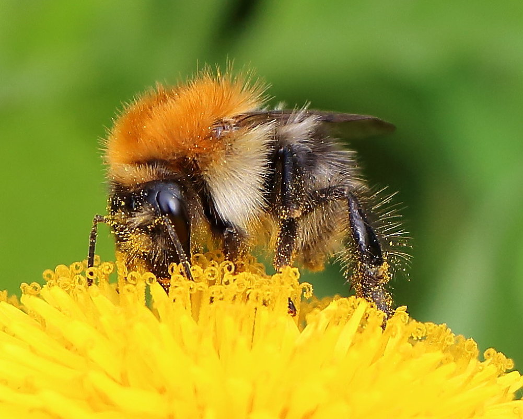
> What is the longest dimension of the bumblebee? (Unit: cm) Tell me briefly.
Best guess, 1.2 cm.
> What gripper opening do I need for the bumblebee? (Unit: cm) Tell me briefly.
About 0.7 cm across.
